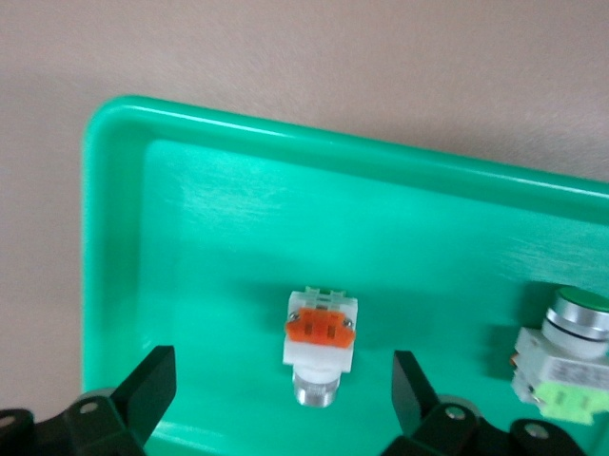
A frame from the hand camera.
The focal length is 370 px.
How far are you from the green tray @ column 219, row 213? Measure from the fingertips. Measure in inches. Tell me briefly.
My estimate: 3.8 inches.
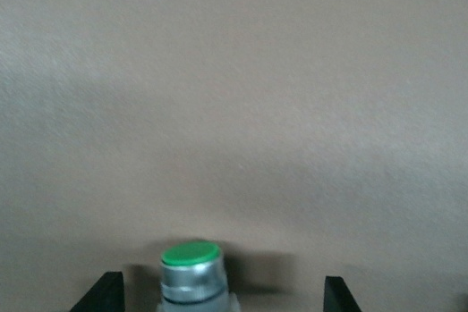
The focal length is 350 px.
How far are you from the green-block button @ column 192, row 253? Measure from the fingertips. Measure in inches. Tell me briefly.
My estimate: 1.4 inches.
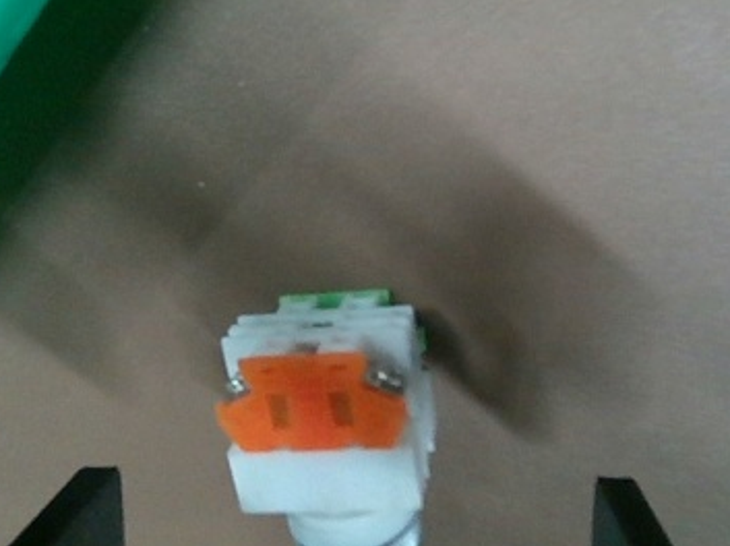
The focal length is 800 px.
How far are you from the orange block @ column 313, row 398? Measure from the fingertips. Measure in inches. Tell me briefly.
My estimate: 1.4 inches.
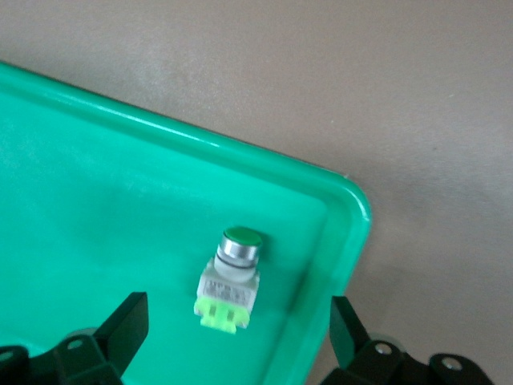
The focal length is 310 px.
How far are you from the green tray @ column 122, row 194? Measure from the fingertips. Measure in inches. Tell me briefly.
My estimate: 4.8 inches.
